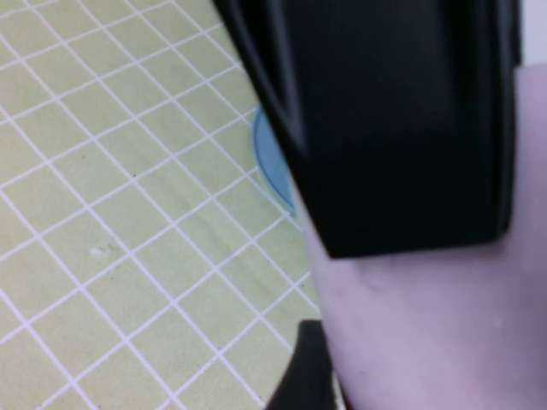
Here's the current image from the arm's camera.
So which is further, the point at x=65, y=239 or the point at x=236, y=177?
1: the point at x=65, y=239
2: the point at x=236, y=177
2
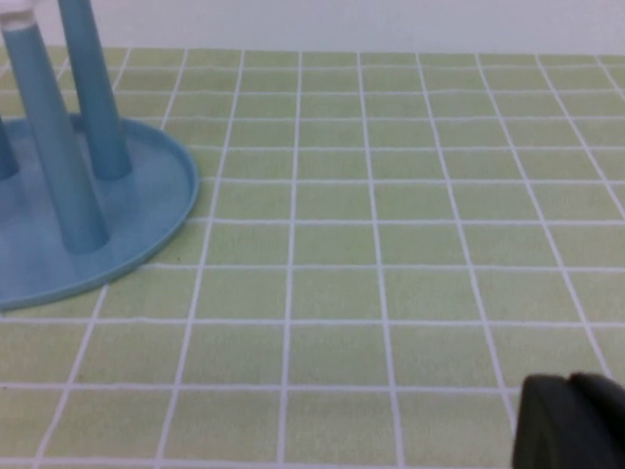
So which is further, the point at x=221, y=226 or the point at x=6, y=28?
1: the point at x=6, y=28
2: the point at x=221, y=226
2
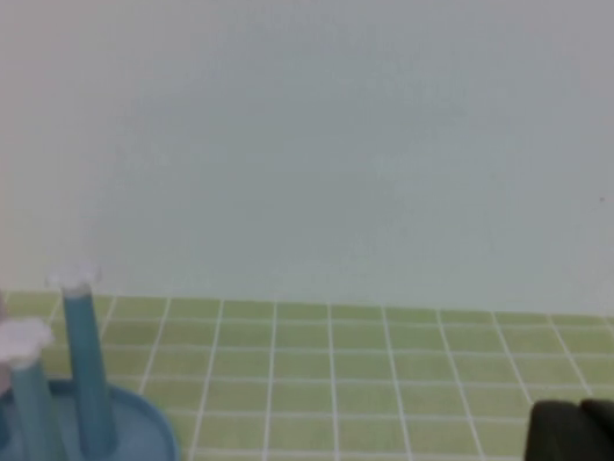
So which is further, the point at x=197, y=449 or the point at x=277, y=185?
1: the point at x=277, y=185
2: the point at x=197, y=449
1
